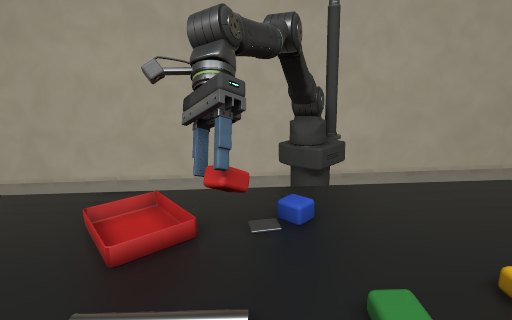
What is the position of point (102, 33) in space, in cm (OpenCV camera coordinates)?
(-169.0, -139.3, 325.1)

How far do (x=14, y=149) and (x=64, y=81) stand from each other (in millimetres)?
1080

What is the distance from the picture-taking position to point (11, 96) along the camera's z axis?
11.214 feet

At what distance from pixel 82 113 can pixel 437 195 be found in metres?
3.78

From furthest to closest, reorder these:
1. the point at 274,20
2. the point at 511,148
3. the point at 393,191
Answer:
1. the point at 511,148
2. the point at 274,20
3. the point at 393,191

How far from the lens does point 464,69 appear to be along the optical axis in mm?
3346

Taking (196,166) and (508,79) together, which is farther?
(508,79)

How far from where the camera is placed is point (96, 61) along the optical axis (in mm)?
3323

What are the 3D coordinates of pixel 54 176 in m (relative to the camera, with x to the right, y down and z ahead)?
(-2.495, 0.204, 3.657)

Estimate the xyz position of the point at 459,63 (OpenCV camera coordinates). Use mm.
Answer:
(2294, -1088, 3330)

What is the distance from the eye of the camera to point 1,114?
346.9 cm

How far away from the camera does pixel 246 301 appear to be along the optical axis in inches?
13.52

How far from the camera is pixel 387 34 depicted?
10.678 ft

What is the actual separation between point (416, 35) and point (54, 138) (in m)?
4.34

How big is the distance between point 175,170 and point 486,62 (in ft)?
12.48

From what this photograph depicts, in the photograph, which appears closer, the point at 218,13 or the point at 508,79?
the point at 218,13

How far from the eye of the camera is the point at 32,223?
56.6 cm

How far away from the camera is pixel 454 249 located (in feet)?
1.42

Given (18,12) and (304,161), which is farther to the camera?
(18,12)

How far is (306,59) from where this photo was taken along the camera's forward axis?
3.32 metres

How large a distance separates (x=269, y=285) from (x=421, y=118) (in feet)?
12.21

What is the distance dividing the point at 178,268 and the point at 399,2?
3711mm

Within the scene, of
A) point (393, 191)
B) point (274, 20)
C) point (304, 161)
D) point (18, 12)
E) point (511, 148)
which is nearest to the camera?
point (393, 191)
